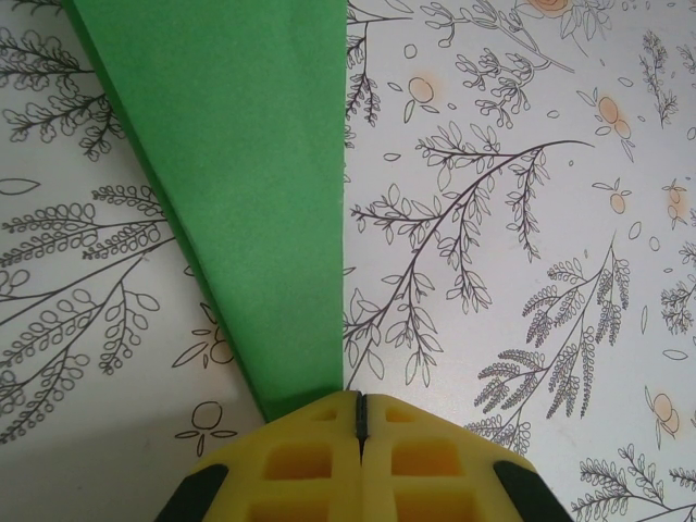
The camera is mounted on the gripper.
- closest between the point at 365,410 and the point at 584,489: the point at 365,410
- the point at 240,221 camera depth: 0.091 m
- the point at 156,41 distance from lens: 0.089 m
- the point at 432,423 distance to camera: 0.075 m
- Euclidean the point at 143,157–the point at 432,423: 0.081 m
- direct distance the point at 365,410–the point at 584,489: 0.083 m
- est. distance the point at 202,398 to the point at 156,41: 0.075 m
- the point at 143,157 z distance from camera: 0.092 m
